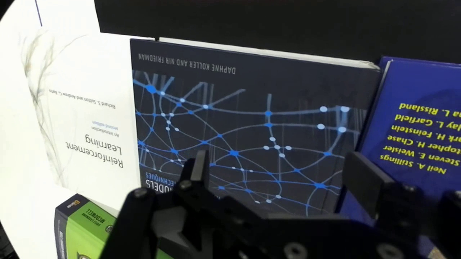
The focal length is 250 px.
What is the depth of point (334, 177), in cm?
20.8
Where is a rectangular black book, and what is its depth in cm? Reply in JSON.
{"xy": [266, 107], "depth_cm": 20.9}
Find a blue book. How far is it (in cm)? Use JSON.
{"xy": [410, 143], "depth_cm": 17.6}
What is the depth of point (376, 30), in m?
0.201
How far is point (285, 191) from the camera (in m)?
0.230
